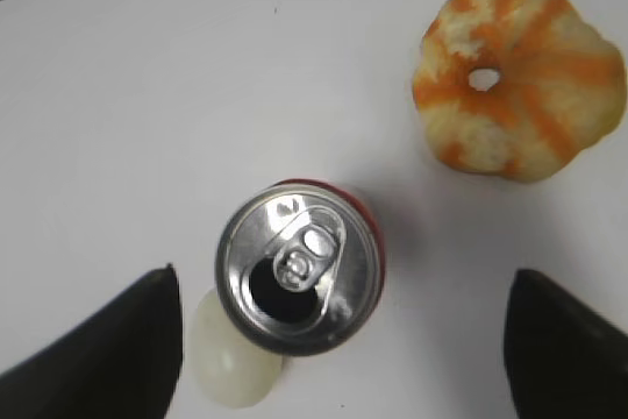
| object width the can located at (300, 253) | 5.5 centimeters |
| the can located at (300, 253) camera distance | 18.5 centimeters |
